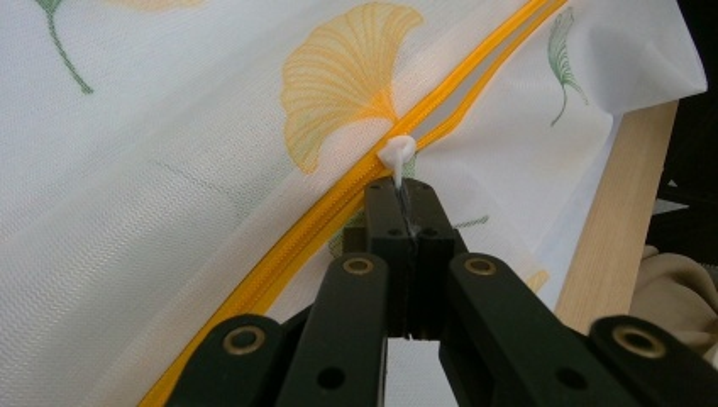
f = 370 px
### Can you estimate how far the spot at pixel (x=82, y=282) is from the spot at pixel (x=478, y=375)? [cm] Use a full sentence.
The segment joining the spot at pixel (x=478, y=375) and the spot at pixel (x=82, y=282) has a length of 8.7 cm.

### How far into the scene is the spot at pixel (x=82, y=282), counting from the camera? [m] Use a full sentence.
From the lens, the spot at pixel (x=82, y=282) is about 0.082 m away.

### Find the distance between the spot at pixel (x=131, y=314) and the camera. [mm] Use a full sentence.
In camera coordinates, the spot at pixel (x=131, y=314) has a depth of 87 mm.

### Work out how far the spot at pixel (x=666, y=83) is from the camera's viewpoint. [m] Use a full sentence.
The spot at pixel (x=666, y=83) appears at a camera distance of 0.193 m.

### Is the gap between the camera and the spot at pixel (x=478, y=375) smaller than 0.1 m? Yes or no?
yes

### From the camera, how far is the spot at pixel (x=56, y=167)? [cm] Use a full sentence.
Relative to the camera, the spot at pixel (x=56, y=167) sits at a depth of 10.3 cm.

